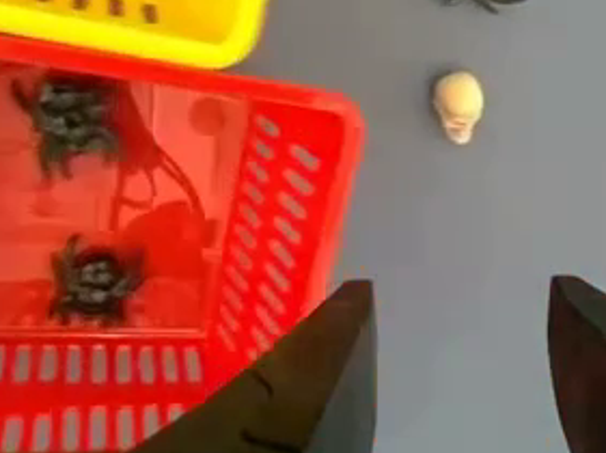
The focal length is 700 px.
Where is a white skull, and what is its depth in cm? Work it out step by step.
Position in the image: (460, 100)
Edge pixels: (459, 72), (459, 143)
Apparent size = 143 − 72 = 71 px
Real size ≈ 2.4 cm
Depth = focal length × real size ÷ apparent size = 700 × 2.4 ÷ 71 = 23.7 cm
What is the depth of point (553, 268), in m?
0.282
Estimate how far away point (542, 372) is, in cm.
30.2
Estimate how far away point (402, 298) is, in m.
0.261
